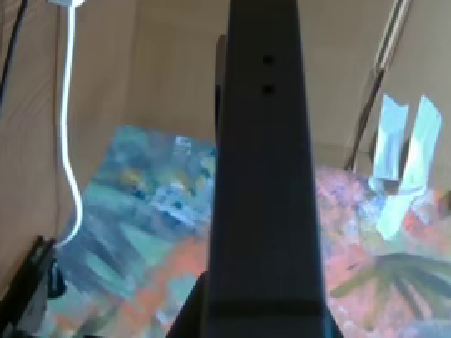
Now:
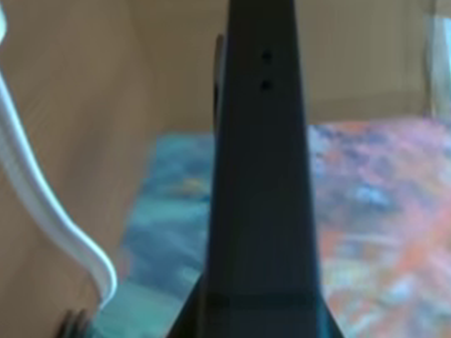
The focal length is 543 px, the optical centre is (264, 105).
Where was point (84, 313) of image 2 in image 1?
[52, 242]
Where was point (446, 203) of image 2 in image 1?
[342, 251]
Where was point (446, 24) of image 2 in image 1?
[384, 99]
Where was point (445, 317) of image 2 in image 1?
out of view
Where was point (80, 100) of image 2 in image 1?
[95, 67]
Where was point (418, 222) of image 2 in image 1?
hidden
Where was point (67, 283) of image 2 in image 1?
[46, 212]
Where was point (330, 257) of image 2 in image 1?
hidden
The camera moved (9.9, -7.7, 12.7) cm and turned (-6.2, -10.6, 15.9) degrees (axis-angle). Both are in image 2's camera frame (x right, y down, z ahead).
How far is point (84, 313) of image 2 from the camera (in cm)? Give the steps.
In image 1: (52, 242)
Lens distortion: small
Without the rotation = (52, 242) rotated by (6.2, 10.6, -15.9) degrees = (198, 212)
Parallax in x = 198 - 84 = 114 px
Pixels from centre = 198 - 264 = -66 px
Depth = (focal length * move right - pixels from centre * move ahead) / parallax = (543 * 9.9 - (-66) * 12.7) / 114 = (5375.7 - (-838.2)) / 114 = 6213.9 / 114 = 54.5 cm
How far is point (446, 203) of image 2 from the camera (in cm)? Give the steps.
In image 1: (342, 251)
Lens distortion: small
Without the rotation = (342, 251) rotated by (6.2, 10.6, -15.9) degrees = (475, 154)
Parallax in y = 154 - 203 = -49 px
Pixels from centre = 154 - 105 = 49 px
Depth = (focal length * move down - pixels from centre * move ahead) / parallax = (543 * (-7.7) - 49 * 12.7) / (-49) = (-4181.1 - 622.3) / (-49) = -4803.4 / (-49) = 98.0 cm
